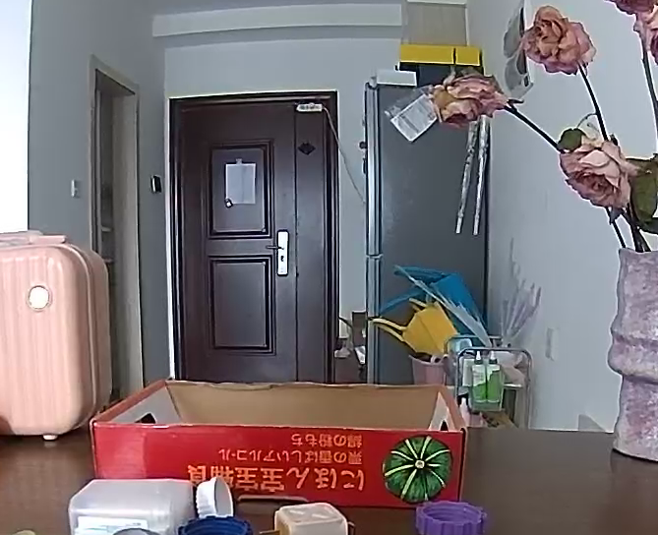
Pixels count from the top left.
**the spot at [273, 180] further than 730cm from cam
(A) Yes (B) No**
B

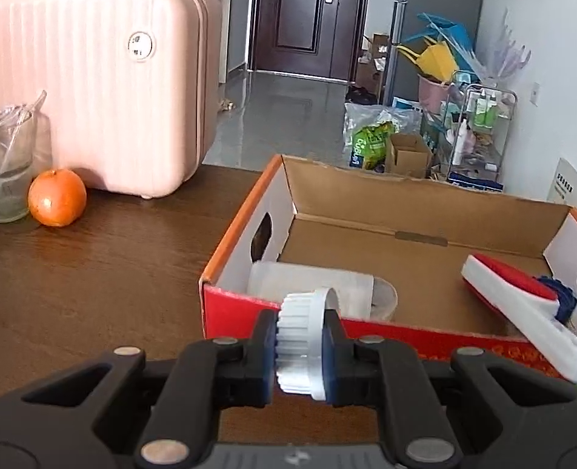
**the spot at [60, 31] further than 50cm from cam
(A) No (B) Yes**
A

